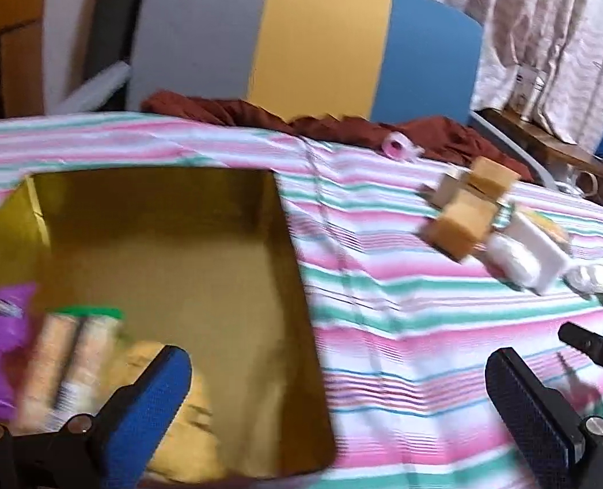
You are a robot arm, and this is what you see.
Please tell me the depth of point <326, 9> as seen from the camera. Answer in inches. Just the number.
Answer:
34.5
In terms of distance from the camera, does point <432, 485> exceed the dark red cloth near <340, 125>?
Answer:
no
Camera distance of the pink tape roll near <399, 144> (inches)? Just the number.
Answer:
21.8
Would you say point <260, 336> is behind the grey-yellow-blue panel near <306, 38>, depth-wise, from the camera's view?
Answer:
no
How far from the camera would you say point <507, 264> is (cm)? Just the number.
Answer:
35.1
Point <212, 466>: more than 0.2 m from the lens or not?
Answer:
no
